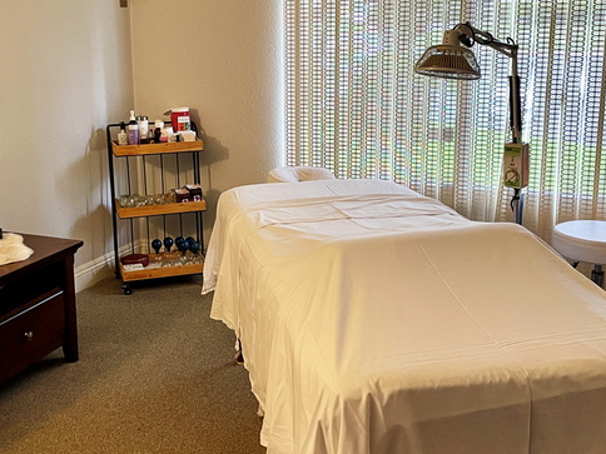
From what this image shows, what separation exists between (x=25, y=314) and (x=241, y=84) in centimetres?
173

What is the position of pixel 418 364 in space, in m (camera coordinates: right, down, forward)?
(0.24, 0.29, 1.62)

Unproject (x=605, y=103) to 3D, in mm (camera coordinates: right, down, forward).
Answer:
(1342, -554, 3346)

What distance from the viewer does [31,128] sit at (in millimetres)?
3286

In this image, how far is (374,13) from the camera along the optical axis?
359cm

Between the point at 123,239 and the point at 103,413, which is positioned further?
the point at 123,239

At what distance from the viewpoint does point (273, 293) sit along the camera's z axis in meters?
2.06

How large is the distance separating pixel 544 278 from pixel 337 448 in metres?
0.81

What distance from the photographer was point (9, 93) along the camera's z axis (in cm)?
312

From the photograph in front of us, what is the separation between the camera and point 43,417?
2.59 meters

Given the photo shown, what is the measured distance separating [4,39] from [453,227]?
207 centimetres

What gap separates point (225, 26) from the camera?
381 cm

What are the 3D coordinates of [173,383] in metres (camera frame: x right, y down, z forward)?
(-0.50, 0.59, 2.85)

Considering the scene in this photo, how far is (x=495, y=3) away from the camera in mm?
3394

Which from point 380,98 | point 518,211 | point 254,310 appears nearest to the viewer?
point 254,310

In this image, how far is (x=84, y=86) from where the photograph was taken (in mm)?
3606

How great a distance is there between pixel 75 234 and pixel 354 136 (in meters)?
1.49

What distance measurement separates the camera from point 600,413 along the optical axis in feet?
5.37

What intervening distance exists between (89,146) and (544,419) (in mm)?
2745

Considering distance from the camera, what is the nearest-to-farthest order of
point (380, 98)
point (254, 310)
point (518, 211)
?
point (254, 310), point (518, 211), point (380, 98)

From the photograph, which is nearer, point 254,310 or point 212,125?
point 254,310

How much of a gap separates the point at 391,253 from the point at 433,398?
0.56m

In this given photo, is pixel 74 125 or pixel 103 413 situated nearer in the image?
pixel 103 413
